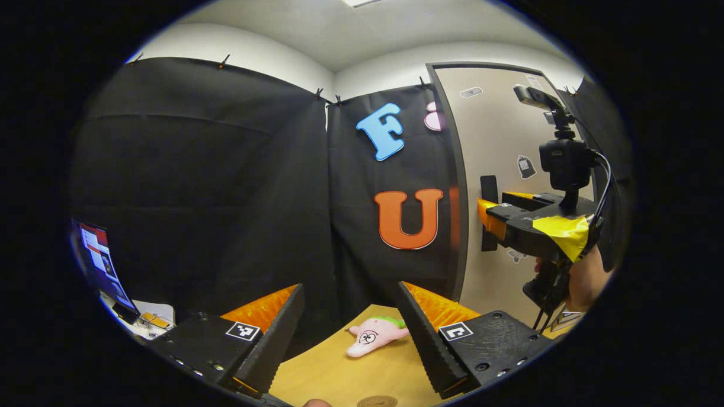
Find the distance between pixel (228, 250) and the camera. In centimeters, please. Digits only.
59.5
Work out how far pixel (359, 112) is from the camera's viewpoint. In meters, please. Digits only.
1.016
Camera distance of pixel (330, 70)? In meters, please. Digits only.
1.696
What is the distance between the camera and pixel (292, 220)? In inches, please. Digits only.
32.8
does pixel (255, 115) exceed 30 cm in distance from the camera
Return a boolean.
true
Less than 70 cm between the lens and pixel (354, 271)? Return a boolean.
false
